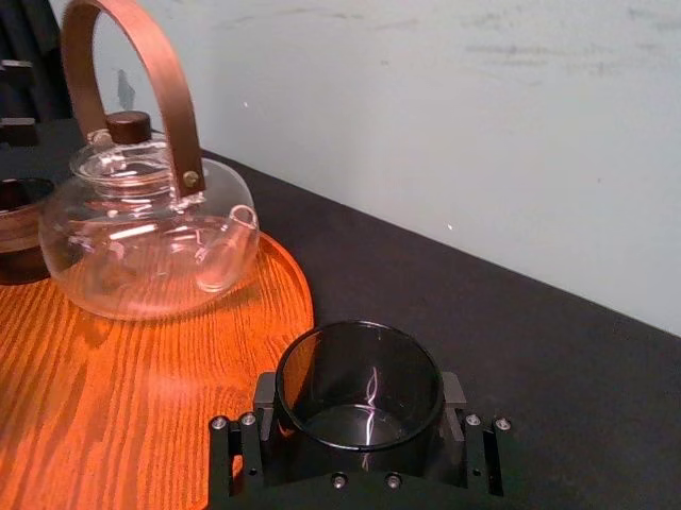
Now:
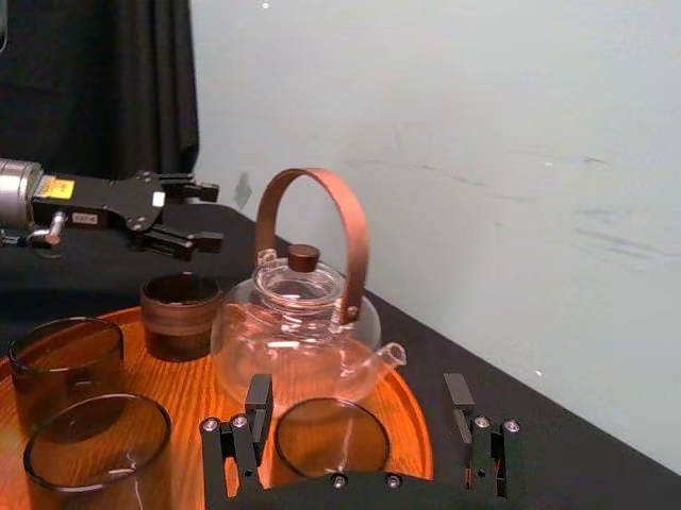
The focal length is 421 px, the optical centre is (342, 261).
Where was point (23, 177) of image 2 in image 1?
out of view
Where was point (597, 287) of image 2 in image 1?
[495, 114]
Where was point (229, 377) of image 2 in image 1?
[71, 285]
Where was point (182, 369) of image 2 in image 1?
[30, 290]
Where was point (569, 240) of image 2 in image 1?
[461, 63]
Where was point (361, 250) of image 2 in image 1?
[176, 94]
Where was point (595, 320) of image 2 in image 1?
[497, 153]
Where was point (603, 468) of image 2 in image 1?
[510, 306]
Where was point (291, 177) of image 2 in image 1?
[87, 19]
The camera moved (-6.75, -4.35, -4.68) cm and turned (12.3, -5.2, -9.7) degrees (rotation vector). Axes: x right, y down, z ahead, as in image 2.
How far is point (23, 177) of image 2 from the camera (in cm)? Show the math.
Same point in image 1: out of view, so can't triangulate
Depth by eye ≈ 33.6 cm
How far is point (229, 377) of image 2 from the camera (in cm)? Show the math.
Same point in image 1: (71, 285)
Lens distortion: small
With the camera's turn undone = (71, 285) rotated by (-12.3, 5.2, 9.7) degrees = (109, 332)
Parallax in x = 109 - 229 = -120 px
Pixels from centre = 109 - 342 = -233 px
Depth = (focal length * move right - pixels from centre * move ahead) / parallax = (421 * (-6.75) - (-233) * (-4.68)) / (-120) = (-2841.75 - 1090.44) / (-120) = -3932.19 / (-120) = 32.8 cm
